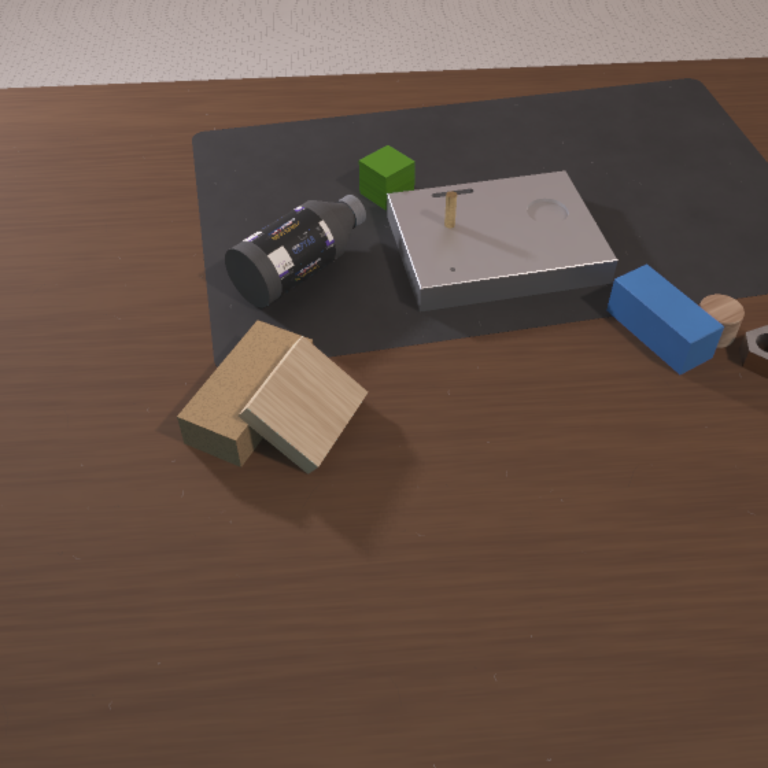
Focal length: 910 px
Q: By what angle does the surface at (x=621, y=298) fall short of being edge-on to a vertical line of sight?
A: approx. 0°
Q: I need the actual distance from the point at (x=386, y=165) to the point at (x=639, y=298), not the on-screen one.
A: approx. 11.5 inches
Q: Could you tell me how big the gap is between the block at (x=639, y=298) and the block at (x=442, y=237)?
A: approx. 1.0 inches
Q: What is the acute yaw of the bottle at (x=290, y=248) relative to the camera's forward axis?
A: approx. 43°
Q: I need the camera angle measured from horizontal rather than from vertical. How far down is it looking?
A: approx. 48°
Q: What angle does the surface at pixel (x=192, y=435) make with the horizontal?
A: approx. 90°
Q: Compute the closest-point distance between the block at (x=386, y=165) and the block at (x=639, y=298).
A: approx. 9.6 inches
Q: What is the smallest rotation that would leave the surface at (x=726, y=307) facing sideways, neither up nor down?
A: approx. 90°
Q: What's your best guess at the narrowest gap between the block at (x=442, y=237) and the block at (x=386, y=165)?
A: approx. 0.4 inches
